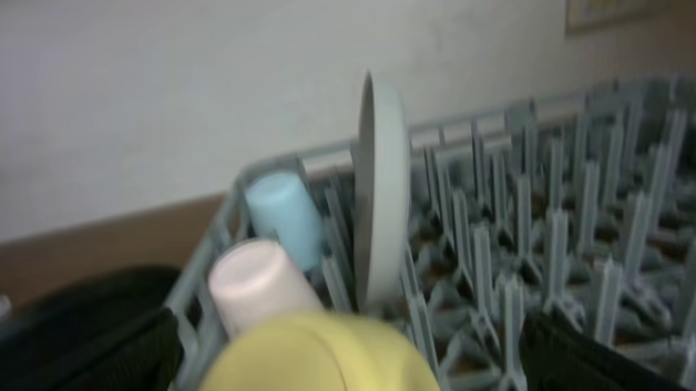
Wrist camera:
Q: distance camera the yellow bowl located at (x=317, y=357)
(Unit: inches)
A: I'd say 5.7 inches.
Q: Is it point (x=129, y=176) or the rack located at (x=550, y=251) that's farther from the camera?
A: Point (x=129, y=176) is the more distant one.
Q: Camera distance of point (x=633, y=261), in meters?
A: 0.264 meters from the camera.
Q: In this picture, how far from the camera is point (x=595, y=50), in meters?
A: 0.556 meters, roughly.
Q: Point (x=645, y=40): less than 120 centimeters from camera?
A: yes
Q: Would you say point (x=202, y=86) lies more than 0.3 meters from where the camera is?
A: yes
